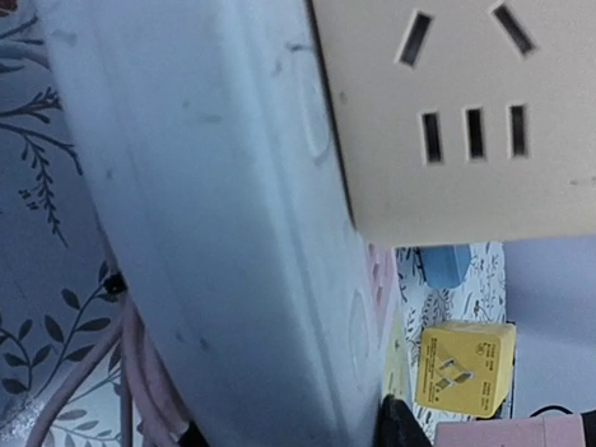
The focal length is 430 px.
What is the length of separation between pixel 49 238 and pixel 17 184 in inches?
0.66

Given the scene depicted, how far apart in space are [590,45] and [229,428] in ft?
0.265

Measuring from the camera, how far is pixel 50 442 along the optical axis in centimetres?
9.7

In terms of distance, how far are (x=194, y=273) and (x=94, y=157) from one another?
0.019m

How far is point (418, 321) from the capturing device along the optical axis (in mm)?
288

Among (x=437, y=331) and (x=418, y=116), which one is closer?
(x=418, y=116)

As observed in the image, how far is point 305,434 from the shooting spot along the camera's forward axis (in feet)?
0.210

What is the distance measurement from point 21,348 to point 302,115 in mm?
95

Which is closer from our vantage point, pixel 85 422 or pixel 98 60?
pixel 98 60

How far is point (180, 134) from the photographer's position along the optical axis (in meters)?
0.045

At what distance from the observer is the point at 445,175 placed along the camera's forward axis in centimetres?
6.2

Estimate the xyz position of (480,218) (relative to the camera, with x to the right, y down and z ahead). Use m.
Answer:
(0.028, -0.001, 0.064)

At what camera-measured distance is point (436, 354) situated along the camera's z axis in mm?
285

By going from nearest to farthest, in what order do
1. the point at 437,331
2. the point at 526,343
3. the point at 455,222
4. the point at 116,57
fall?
the point at 116,57
the point at 455,222
the point at 437,331
the point at 526,343

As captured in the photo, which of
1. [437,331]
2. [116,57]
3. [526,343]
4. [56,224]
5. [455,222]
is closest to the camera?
[116,57]

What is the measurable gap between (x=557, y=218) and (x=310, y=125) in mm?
42

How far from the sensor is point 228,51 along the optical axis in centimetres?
4.0

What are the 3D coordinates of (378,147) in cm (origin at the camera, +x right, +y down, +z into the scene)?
(1.2, -1.1, 6.2)

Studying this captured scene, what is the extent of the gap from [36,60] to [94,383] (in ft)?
0.300

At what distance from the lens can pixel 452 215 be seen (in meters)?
0.065

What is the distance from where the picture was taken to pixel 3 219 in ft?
0.300

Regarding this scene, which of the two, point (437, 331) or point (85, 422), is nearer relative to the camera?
point (85, 422)

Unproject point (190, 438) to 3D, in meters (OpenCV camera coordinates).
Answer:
(-0.021, 0.042, 0.076)
